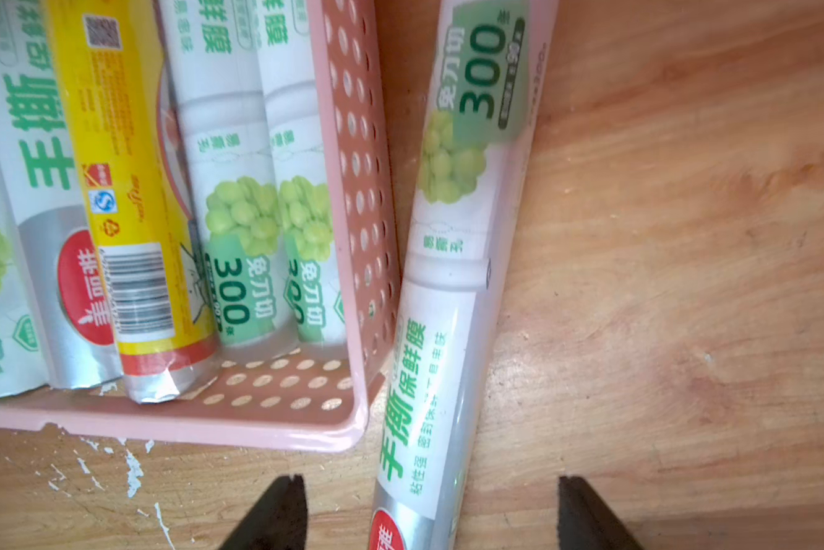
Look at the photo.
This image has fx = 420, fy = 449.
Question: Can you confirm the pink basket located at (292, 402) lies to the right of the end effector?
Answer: no

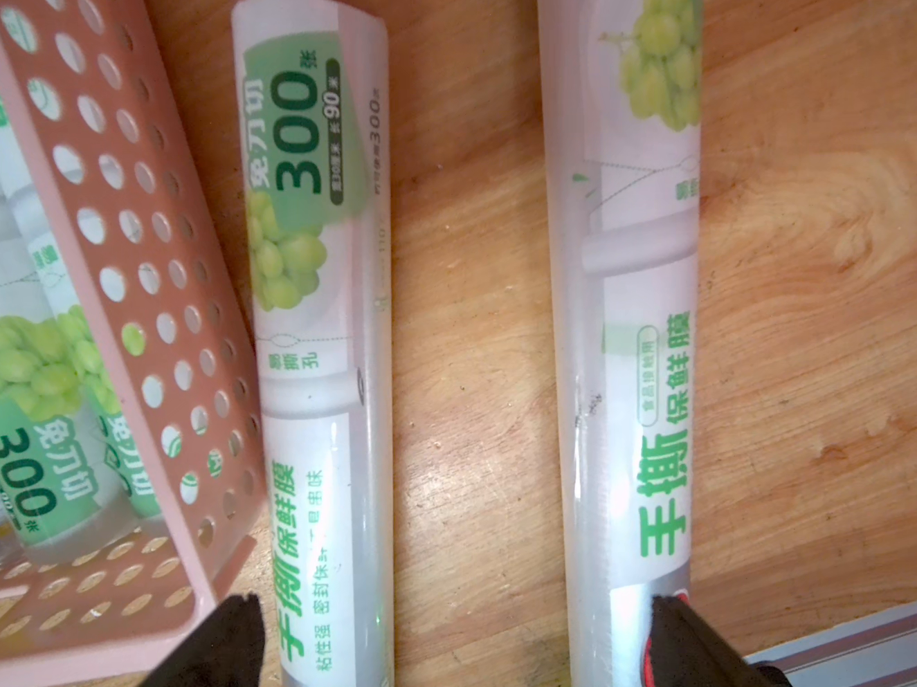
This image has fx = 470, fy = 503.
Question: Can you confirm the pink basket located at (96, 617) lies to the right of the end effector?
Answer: no

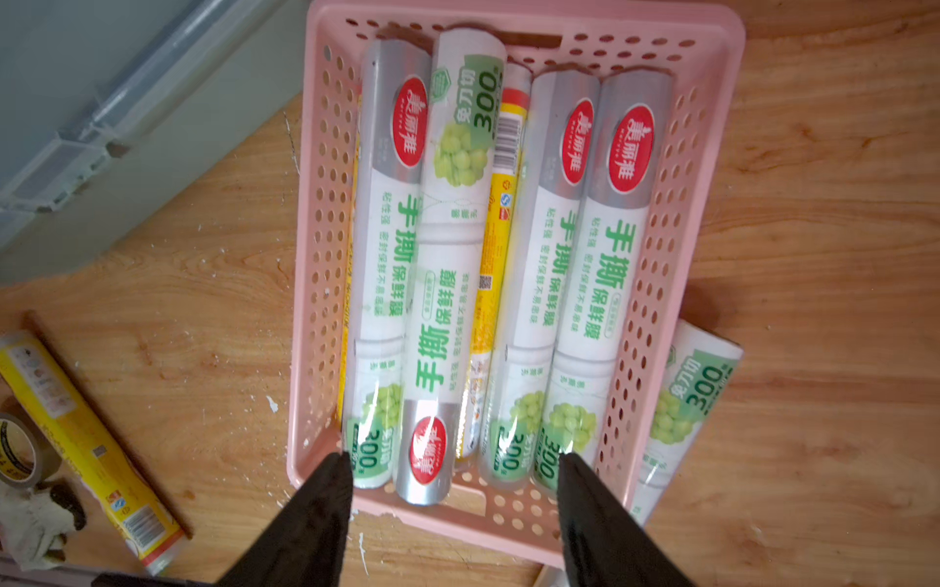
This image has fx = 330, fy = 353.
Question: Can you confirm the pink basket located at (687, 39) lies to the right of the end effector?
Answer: yes

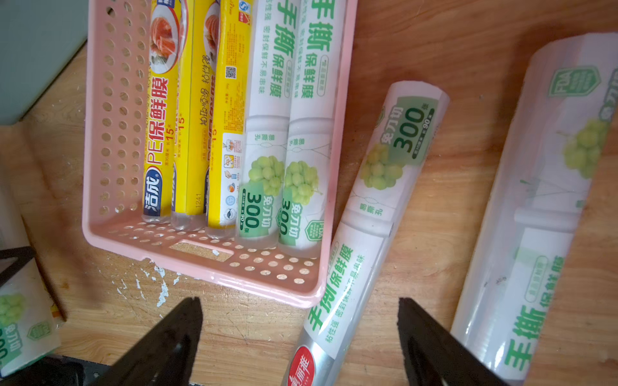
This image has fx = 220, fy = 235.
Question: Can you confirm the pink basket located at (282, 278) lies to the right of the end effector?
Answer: no

